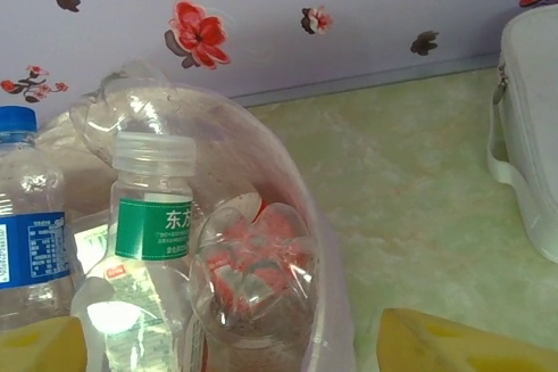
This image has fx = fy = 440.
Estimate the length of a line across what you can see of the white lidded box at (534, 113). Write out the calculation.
Actual span ≈ 24.2 cm
Endpoints: (534, 8), (534, 246)
Span in the image = 246 - 8 = 238 px
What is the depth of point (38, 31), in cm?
61.6
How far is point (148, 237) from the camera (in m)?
0.202
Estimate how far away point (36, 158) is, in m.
0.314
